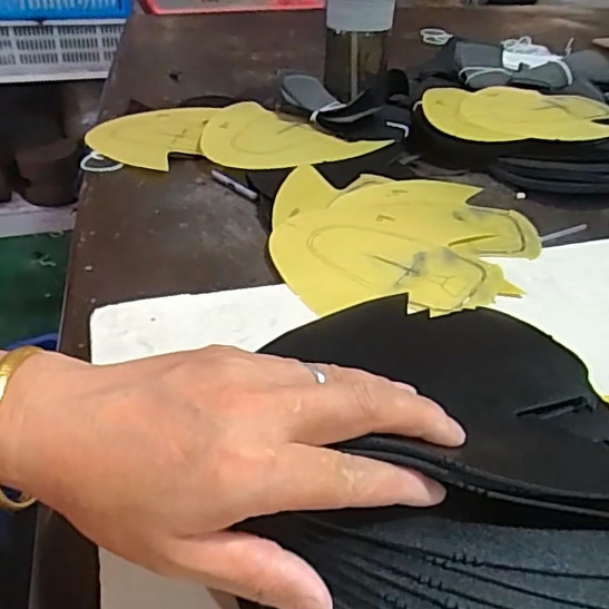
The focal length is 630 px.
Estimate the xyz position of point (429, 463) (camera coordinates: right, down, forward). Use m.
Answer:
(0.047, 0.060, 0.238)

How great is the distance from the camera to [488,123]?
2.225ft

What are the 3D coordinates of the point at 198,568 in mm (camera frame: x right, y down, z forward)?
(-37, 91, 217)

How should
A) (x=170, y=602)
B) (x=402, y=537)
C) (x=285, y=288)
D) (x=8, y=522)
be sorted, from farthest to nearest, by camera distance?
(x=8, y=522) → (x=285, y=288) → (x=170, y=602) → (x=402, y=537)

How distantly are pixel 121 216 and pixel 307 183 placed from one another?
179 mm

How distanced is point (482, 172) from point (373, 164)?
0.120 metres

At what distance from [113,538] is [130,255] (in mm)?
353

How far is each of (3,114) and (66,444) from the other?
190.6 cm

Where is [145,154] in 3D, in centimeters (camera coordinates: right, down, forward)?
(-17.2, -16.2, 68.1)

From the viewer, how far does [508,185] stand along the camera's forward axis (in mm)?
662

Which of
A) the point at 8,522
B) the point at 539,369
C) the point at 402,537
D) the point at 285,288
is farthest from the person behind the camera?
the point at 8,522

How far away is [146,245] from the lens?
1.813ft

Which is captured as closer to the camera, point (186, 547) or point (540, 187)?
point (186, 547)

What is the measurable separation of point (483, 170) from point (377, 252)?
0.219 metres

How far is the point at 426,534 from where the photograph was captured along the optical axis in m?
0.241

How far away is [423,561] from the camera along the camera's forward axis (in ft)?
0.772

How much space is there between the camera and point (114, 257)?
1.761ft

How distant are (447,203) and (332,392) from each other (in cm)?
41.3

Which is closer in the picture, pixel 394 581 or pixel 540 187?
pixel 394 581

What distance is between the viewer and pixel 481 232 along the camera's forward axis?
0.563 meters

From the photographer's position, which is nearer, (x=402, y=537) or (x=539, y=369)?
(x=402, y=537)

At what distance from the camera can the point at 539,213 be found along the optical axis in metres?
0.620

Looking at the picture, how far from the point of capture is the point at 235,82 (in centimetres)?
92.0
